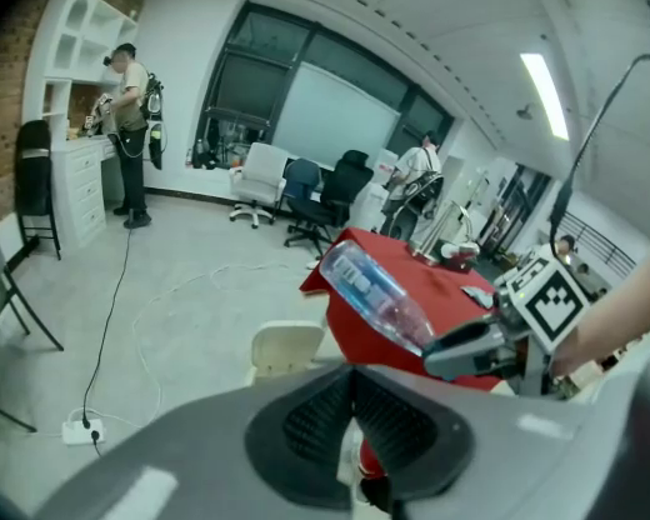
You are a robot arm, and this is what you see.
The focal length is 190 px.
The spot at (x=260, y=229) appears at a camera distance of 206 cm.
Looking through the camera, the spot at (x=278, y=158) is about 208 cm away.
The estimated depth of the spot at (x=289, y=150) from the camera is 242 cm.
The spot at (x=461, y=124) has a depth from the camera of 235 cm.
In camera coordinates, the spot at (x=389, y=355) has a depth of 36 cm.
